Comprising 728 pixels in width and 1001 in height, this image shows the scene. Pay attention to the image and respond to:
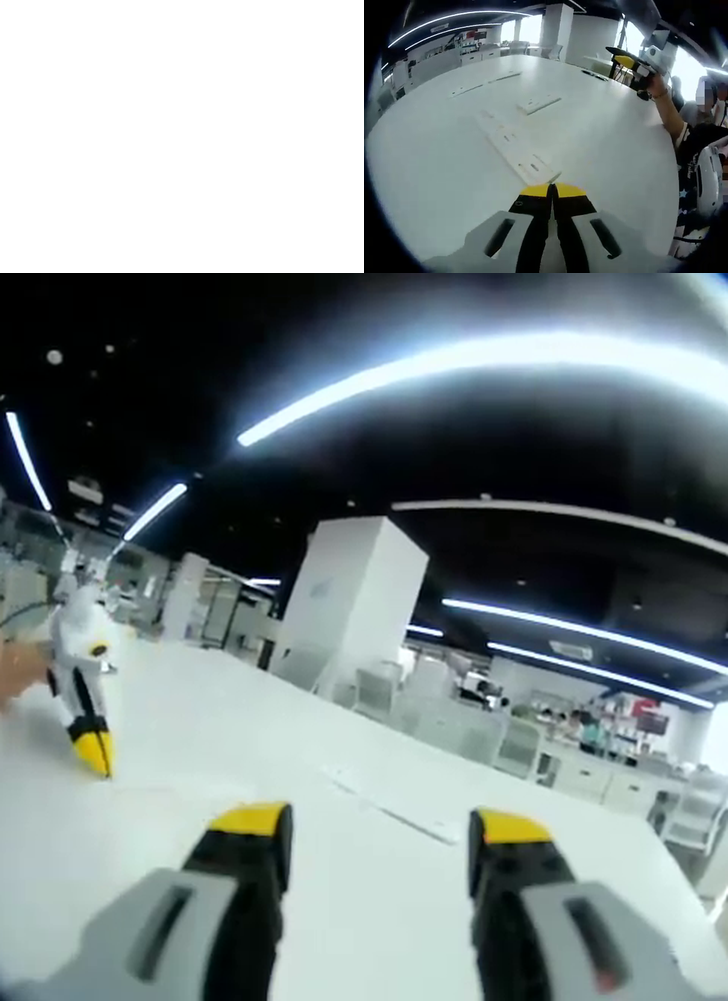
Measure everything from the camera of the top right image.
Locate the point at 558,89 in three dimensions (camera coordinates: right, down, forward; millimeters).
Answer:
(22, -126, 337)

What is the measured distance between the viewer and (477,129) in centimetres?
17.5

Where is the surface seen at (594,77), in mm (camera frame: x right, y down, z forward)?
(220, -277, 541)

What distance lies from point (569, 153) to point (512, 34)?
589.2 cm

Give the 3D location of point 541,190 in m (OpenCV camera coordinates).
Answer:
(-0.008, 0.050, 0.096)

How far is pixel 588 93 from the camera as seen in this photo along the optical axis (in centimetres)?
34.4

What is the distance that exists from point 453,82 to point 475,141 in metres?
0.420

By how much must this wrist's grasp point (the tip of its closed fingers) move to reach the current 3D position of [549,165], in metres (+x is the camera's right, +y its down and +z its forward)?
(0.000, -0.009, 0.021)

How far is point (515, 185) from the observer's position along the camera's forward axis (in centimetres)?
11.9

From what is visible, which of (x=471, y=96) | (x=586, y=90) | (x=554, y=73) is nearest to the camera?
(x=471, y=96)

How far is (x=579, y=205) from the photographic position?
0.073 meters

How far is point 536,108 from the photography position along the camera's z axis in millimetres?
235

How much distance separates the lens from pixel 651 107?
1.332 feet

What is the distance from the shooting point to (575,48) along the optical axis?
372.8 centimetres

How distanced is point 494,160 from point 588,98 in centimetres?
28.4

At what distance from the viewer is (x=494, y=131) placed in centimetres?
17.7

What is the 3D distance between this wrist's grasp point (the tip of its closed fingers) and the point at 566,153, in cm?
5.1

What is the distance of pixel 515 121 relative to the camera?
0.657ft

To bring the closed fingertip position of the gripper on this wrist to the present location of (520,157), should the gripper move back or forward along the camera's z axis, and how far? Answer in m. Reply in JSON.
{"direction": "forward", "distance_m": 0.024}

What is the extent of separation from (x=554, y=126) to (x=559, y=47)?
332.6 cm

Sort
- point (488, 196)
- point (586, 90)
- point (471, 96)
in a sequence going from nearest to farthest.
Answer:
point (488, 196)
point (471, 96)
point (586, 90)

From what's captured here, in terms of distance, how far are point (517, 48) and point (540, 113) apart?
2617 millimetres

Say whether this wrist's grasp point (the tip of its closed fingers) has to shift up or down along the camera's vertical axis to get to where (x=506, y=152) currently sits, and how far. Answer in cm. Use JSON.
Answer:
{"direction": "up", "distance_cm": 2.3}

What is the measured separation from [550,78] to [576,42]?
4.638m

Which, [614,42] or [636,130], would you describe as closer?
[636,130]

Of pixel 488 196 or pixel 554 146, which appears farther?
pixel 554 146
